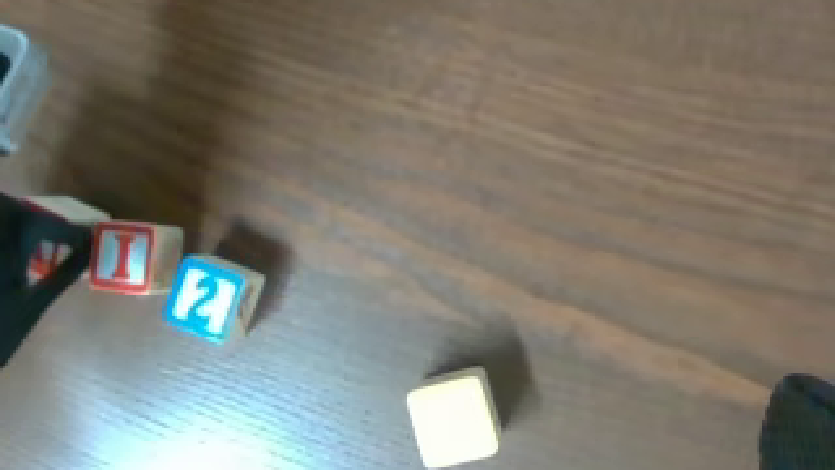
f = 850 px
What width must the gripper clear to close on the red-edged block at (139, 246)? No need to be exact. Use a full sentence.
Side to side, the width of the red-edged block at (139, 246) is about 4 centimeters.
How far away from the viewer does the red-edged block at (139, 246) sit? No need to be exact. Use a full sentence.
The distance from the camera to the red-edged block at (139, 246) is 37 centimeters.
